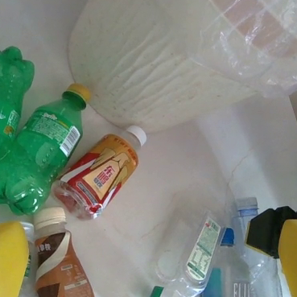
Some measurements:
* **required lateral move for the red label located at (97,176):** left
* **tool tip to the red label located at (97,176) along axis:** 21 centimetres
